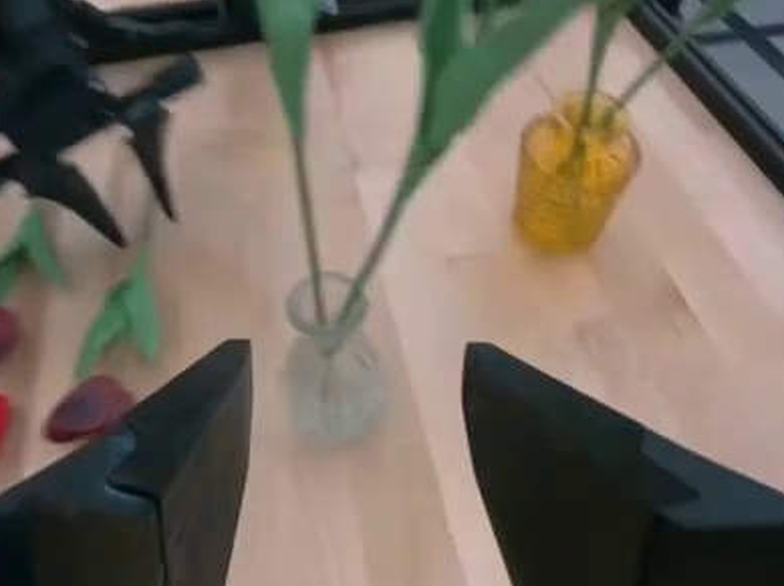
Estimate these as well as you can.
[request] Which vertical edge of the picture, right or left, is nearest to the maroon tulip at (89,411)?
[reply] left
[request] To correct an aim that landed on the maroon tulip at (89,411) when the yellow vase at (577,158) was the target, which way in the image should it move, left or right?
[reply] right
